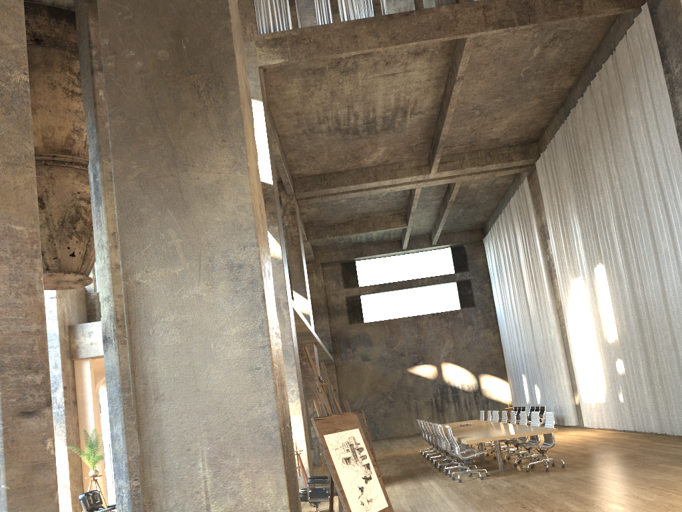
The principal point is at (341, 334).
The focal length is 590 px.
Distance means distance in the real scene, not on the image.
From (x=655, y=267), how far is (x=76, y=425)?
12.6 metres

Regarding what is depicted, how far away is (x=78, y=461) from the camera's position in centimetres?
1163

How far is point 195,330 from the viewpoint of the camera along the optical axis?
4469 mm

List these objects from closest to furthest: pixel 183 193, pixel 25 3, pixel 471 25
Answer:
1. pixel 183 193
2. pixel 25 3
3. pixel 471 25

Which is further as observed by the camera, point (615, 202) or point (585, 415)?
point (585, 415)

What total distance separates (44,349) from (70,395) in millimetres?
8541

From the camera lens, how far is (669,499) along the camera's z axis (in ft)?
23.0

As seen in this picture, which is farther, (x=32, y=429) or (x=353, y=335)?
(x=353, y=335)

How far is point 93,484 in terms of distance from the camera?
38.4ft

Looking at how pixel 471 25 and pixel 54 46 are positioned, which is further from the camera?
pixel 471 25

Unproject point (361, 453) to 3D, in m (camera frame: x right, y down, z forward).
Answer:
(0.17, 0.95, 4.71)

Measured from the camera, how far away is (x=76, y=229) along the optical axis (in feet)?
23.5

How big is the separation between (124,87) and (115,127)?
34 cm

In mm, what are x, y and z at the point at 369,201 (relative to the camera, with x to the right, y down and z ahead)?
(1088, -5155, 22500)

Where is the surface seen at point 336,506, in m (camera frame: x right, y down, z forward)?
(-0.08, 2.88, 9.85)

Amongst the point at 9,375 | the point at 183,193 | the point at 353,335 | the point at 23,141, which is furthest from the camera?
the point at 353,335

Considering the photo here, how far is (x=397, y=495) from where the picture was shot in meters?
10.2

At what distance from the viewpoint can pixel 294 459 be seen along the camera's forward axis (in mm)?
4835

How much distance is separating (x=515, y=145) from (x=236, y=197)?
1679 cm

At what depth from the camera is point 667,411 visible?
12.9 m

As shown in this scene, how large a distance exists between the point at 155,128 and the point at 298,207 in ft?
51.9

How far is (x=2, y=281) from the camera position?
3834 millimetres

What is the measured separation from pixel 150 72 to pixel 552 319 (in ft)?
56.6
